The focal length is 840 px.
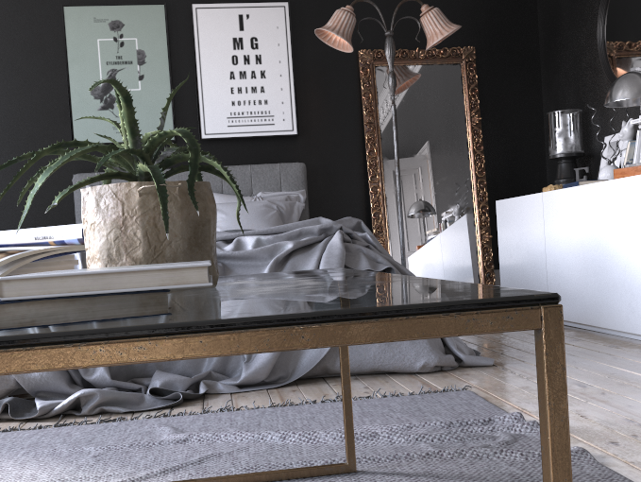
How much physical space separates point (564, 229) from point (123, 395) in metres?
3.05

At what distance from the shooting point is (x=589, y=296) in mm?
4942

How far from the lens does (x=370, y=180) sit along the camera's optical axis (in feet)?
22.2

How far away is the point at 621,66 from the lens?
18.6 feet

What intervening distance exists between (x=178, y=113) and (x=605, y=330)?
3.68m

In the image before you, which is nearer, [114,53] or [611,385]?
[611,385]

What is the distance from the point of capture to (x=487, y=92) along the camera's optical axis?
23.1 ft

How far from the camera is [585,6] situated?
622 centimetres

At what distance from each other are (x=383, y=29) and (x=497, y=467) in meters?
5.27

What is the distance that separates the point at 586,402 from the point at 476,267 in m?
3.86

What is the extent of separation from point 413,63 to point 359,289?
19.7ft

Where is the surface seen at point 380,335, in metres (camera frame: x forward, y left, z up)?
(0.82, -0.06, -0.09)

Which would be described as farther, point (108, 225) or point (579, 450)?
point (579, 450)

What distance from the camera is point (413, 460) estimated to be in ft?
7.64

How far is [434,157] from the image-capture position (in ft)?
22.5

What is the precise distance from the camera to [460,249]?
22.4 feet

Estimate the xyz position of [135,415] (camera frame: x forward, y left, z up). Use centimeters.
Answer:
(335, 74, -70)

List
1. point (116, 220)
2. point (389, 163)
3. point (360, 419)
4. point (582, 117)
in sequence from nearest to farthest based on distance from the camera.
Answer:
point (116, 220)
point (360, 419)
point (582, 117)
point (389, 163)

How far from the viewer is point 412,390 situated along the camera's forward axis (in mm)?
3456

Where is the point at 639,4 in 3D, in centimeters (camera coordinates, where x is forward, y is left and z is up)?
(540, -206, 152)

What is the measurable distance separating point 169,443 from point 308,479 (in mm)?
705

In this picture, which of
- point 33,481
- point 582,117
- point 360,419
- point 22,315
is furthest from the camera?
point 582,117
